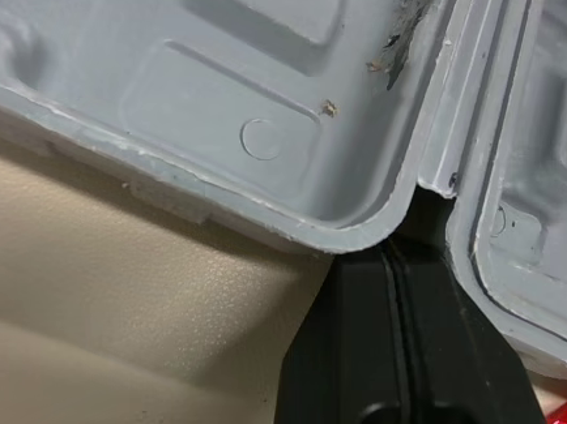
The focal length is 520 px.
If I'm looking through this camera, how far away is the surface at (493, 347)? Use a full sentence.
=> Looking through the camera, the surface at (493, 347) is about 0.062m away.
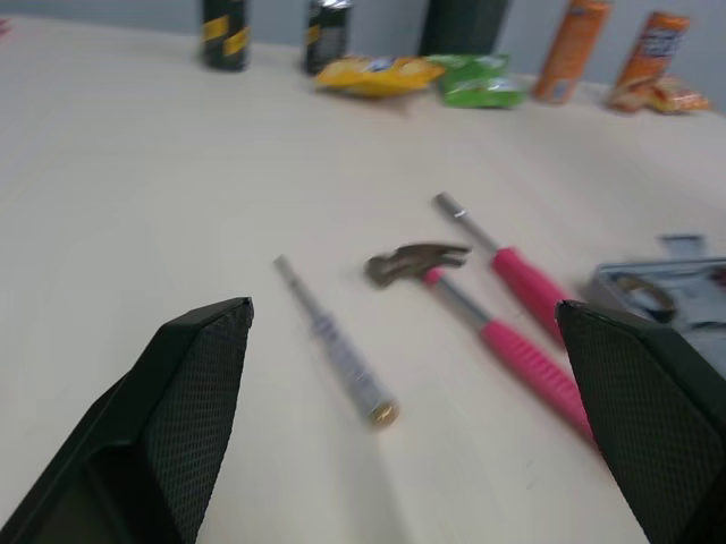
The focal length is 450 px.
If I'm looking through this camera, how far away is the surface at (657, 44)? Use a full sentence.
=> Looking through the camera, the surface at (657, 44) is about 0.648m away.
